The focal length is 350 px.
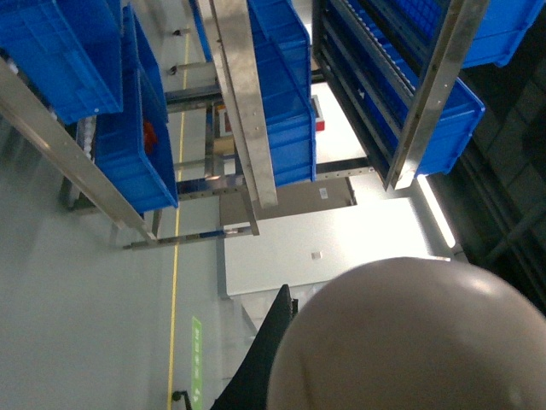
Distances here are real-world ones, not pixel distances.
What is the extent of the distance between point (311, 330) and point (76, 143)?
3.551ft

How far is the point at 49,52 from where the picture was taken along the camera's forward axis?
788 mm

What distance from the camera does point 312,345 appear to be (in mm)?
76

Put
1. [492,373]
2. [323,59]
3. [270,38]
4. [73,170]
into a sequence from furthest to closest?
[323,59] > [270,38] > [73,170] > [492,373]

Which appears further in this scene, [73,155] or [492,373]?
[73,155]

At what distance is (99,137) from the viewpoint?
1.200 meters

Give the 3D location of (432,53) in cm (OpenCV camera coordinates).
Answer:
(39.6, -42.5, 89.3)

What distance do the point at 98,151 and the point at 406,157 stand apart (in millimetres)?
1080

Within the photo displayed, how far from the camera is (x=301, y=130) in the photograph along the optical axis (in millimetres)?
1118

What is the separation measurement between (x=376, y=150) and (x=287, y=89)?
22.56 inches

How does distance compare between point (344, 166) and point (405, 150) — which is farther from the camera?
point (344, 166)

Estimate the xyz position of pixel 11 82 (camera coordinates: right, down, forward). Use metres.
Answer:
(-0.620, -0.304, 0.778)

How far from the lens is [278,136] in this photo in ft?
3.648

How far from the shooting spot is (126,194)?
1312 mm

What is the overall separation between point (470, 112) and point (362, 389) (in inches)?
49.58

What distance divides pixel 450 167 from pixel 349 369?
1.481 meters

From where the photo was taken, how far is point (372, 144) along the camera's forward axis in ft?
5.010

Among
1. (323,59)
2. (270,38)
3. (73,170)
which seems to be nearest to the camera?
(73,170)

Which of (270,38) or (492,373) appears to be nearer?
(492,373)

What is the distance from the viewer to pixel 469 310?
71 millimetres

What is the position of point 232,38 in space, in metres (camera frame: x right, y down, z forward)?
(-0.110, -0.395, 0.759)

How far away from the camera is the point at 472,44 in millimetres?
883

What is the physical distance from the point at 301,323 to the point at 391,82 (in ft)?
4.229
